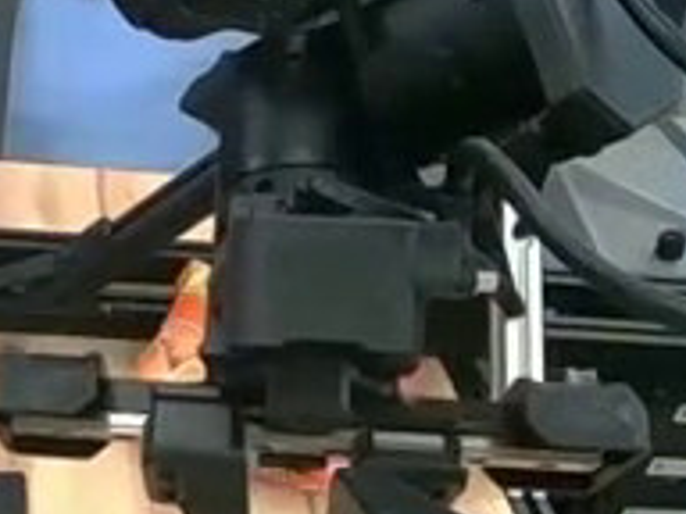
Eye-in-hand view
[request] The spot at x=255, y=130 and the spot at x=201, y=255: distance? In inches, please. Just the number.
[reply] 12
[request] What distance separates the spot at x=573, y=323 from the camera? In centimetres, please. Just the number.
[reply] 70
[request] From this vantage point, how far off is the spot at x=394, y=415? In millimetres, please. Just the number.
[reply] 332
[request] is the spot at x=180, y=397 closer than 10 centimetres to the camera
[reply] No
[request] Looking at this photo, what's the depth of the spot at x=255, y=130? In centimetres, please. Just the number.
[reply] 36
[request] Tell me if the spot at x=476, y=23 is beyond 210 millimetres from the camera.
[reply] Yes
